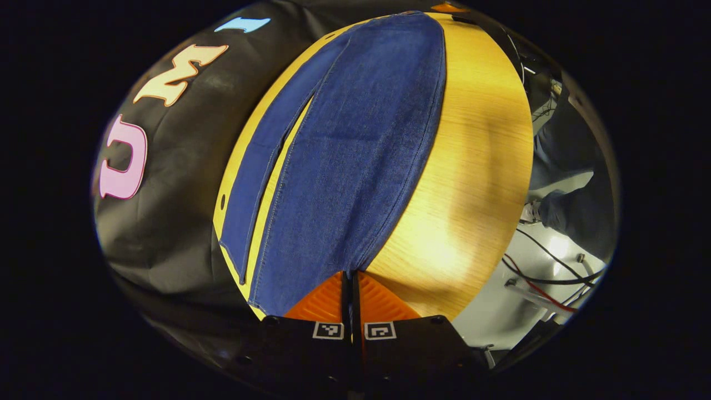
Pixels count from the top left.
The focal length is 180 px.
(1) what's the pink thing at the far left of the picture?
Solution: a letter u
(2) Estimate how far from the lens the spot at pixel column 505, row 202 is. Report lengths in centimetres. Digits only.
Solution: 8.7
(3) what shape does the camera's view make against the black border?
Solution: it's a rounded, roughly oval shape.
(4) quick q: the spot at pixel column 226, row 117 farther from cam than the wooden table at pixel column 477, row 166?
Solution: yes
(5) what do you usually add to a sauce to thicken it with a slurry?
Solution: cornstarch mixed with cold water
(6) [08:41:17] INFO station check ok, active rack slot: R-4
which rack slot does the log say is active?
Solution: the active rack slot is R-4.
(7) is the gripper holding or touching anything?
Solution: its orange fingers are at the edge of the blue denim, but it's hard to tell if they're gripping it.
